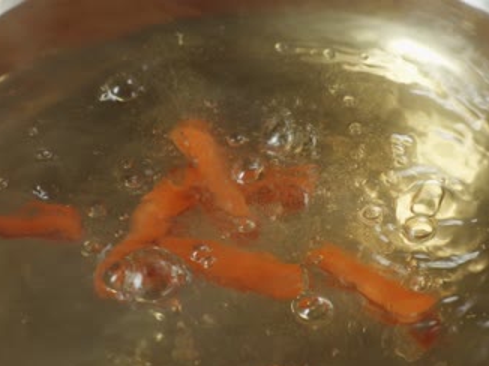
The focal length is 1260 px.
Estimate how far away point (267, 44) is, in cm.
50.3
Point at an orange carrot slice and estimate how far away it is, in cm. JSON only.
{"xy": [17, 224], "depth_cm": 44.0}
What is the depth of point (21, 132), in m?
0.468
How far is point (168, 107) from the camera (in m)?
0.475
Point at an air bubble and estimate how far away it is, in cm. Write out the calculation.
Location: (147, 276)
Opposite edges: (107, 284), (185, 269)
Apparent size = √((185 − 107)² + (284 − 269)²) = 79 px
Real size ≈ 2.6 cm
Distance from the camera = focal length × real size ÷ apparent size = 1260 × 2.6 ÷ 79 = 41.5 cm
